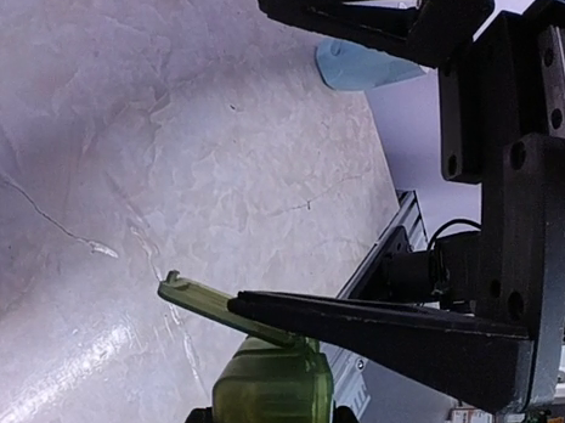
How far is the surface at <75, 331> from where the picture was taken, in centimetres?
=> 19.2
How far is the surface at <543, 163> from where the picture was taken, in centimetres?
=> 9.2
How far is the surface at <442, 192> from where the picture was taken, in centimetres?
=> 66.1
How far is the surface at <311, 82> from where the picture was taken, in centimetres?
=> 44.7
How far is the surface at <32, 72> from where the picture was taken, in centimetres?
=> 19.0
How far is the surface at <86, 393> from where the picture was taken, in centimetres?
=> 18.9
